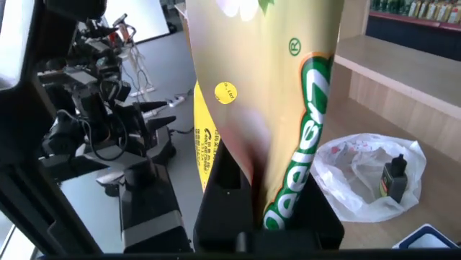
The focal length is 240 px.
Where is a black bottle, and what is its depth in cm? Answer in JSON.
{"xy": [392, 184], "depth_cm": 56.1}
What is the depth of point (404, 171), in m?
0.56
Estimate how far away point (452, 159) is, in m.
0.65
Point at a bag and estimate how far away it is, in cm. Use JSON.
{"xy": [351, 159], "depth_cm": 71.2}
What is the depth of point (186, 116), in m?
2.33
